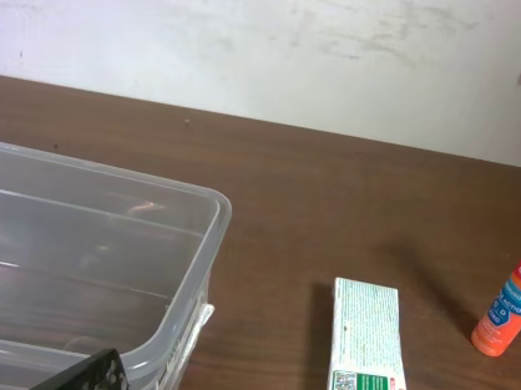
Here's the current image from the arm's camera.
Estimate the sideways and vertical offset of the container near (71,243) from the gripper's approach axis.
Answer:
left 6.7 in, then down 2.2 in
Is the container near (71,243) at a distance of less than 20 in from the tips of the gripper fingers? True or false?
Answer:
true
